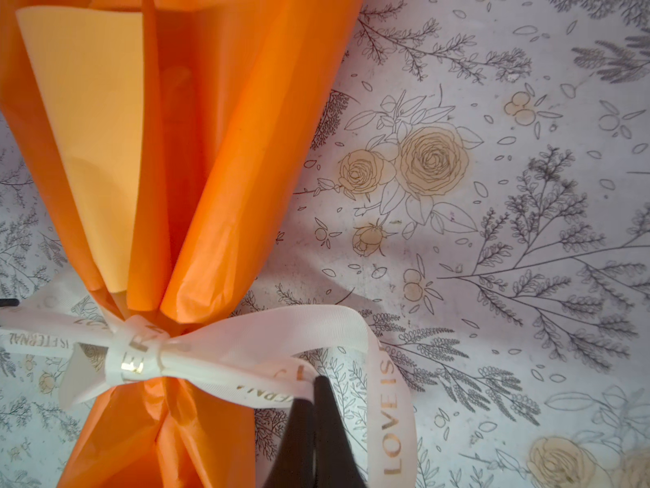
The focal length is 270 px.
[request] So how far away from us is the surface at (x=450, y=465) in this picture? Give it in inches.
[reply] 6
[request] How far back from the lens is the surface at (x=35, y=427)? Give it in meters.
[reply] 0.23
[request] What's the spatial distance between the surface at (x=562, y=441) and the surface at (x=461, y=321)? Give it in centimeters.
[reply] 7
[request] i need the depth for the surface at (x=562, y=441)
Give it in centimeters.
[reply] 14
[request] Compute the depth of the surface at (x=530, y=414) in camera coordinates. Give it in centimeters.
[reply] 15
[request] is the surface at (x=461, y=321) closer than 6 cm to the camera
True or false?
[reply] False
